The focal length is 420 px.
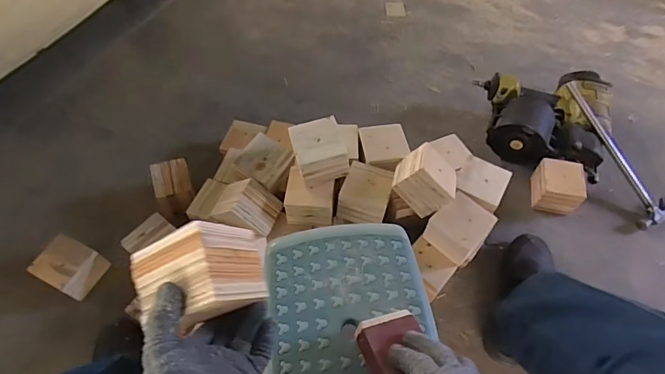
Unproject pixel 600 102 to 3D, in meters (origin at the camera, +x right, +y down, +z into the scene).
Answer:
(0.653, -0.207, 1.022)

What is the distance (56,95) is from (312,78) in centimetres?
75.8

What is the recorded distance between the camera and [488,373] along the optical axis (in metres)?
0.794

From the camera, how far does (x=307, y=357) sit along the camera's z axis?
0.527 meters

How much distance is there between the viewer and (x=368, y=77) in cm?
123.8

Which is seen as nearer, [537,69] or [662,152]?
[662,152]

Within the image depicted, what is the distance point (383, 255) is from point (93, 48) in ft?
4.036

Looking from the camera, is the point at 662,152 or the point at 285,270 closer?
the point at 285,270

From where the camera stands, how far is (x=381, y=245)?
60.4 centimetres

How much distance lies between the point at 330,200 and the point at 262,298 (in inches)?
15.22

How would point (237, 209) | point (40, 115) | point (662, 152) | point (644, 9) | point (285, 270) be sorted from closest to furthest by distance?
1. point (285, 270)
2. point (237, 209)
3. point (662, 152)
4. point (40, 115)
5. point (644, 9)

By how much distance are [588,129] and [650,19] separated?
0.712 m

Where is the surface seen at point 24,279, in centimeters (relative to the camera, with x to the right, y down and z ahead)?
(-72.5, 21.9, 98.8)

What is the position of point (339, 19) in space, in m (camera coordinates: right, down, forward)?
(0.024, -0.558, 1.397)

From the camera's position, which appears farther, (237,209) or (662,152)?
(662,152)

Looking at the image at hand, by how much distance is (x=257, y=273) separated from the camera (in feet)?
1.524

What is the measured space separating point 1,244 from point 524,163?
128.2cm

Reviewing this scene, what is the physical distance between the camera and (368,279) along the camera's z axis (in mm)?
580

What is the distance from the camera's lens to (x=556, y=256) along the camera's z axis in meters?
0.896

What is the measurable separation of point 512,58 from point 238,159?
897 mm

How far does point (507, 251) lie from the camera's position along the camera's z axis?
2.856 ft

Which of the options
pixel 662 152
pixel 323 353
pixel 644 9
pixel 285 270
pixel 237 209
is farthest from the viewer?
pixel 644 9

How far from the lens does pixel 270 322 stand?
46.7 cm
